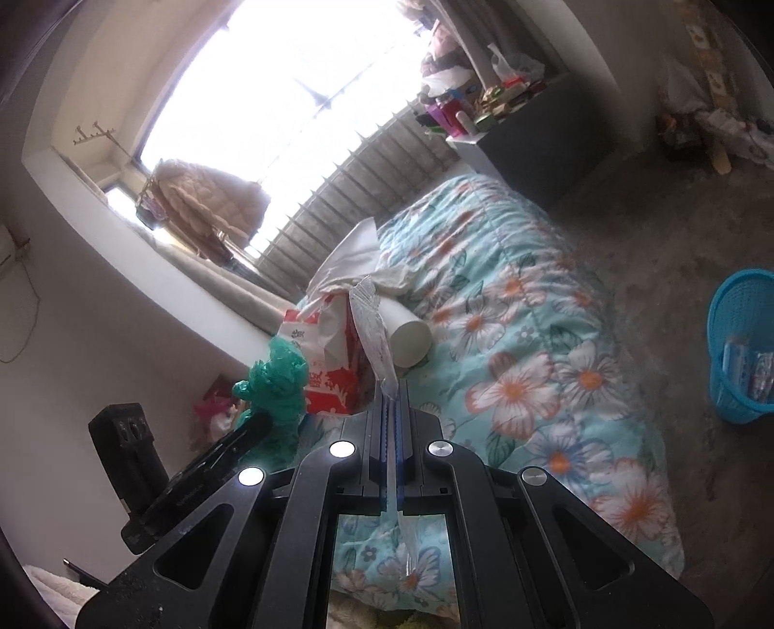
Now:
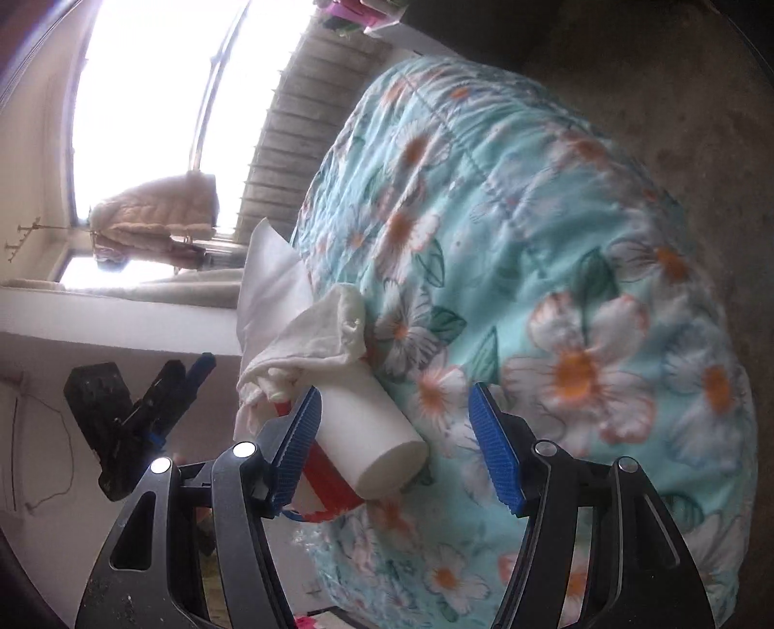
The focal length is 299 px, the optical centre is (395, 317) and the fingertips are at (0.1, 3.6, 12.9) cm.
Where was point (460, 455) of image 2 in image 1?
[453, 335]
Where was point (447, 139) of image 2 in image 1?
[483, 214]
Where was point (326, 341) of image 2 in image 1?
[391, 280]
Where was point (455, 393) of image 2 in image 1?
[456, 309]
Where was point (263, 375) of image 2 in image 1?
[348, 282]
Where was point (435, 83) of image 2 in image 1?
[486, 190]
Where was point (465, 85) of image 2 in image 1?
[500, 195]
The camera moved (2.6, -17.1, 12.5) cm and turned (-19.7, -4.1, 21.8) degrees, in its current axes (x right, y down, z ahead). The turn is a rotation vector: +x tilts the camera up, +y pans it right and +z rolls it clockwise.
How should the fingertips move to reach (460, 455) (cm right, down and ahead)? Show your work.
In image 1: (453, 335)
Lens distortion: small
With the camera's turn undone = (453, 335) rotated by (19.7, 4.1, -21.8) degrees = (461, 202)
Disparity in y = 202 - 455 = -253 px
Pixels from centre = 202 - 317 = -115 px
Depth = (focal length * move down - pixels from centre * move ahead) / disparity = (299 * (-17.1) - (-115) * 12.5) / (-253) = (-5112.9 - (-1437.5)) / (-253) = -3675.4 / (-253) = 14.5 cm
Right of the camera: about 3.5 cm
Down from the camera: about 7.4 cm
Offset = (right, down, depth) - fingertips = (3.5, 7.4, 14.5) - (0.1, 3.6, 12.9) = (3.4, 3.8, 1.6) cm
Between the fingers? no
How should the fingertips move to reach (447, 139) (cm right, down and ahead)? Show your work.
In image 1: (483, 214)
Lens distortion: significant, but it mostly cancels in the depth
With the camera's turn undone = (483, 214) rotated by (19.7, 4.1, -21.8) degrees = (451, 36)
Disparity in y = 36 - 139 = -103 px
Pixels from centre = 36 - 317 = -281 px
Depth = (focal length * move down - pixels from centre * move ahead) / disparity = (299 * (-17.1) - (-281) * 12.5) / (-103) = (-5112.9 - (-3512.5)) / (-103) = -1600.4 / (-103) = 15.5 cm
Right of the camera: about 3.2 cm
Down from the camera: about -10.7 cm
Offset = (right, down, depth) - fingertips = (3.2, -10.7, 15.5) - (0.1, 3.6, 12.9) = (3.1, -14.3, 2.6) cm
Between the fingers? no
